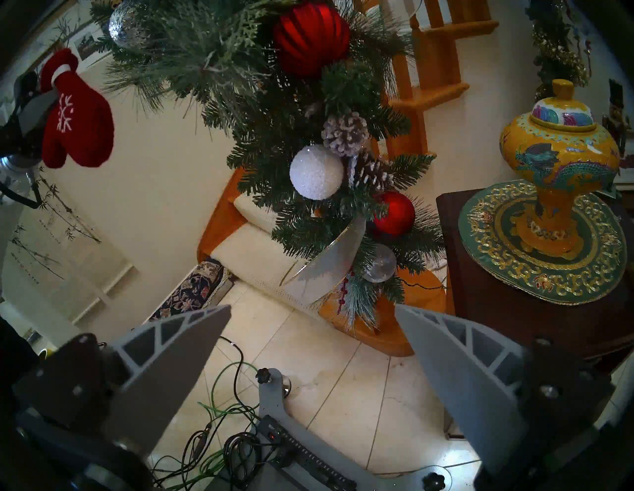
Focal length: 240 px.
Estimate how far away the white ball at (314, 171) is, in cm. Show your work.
True size ≈ 6.5 cm
Edge pixels: (294, 157), (337, 188)
Size in pixels = sqrt((337 - 294)^2 + (188 - 157)^2) = 53 px
Depth = focal length * true size / size in pixels = 240 * 6.5 / 53 = 29.4 cm
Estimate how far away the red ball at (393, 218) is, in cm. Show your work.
True size ≈ 6.8 cm
Edge pixels: (391, 234), (398, 192)
Size in pixels = sqrt((398 - 391)^2 + (234 - 192)^2) = 43 px
Depth = focal length * true size / size in pixels = 240 * 6.8 / 43 = 38.0 cm
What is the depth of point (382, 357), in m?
0.909
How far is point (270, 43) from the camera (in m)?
0.206
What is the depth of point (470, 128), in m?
0.786
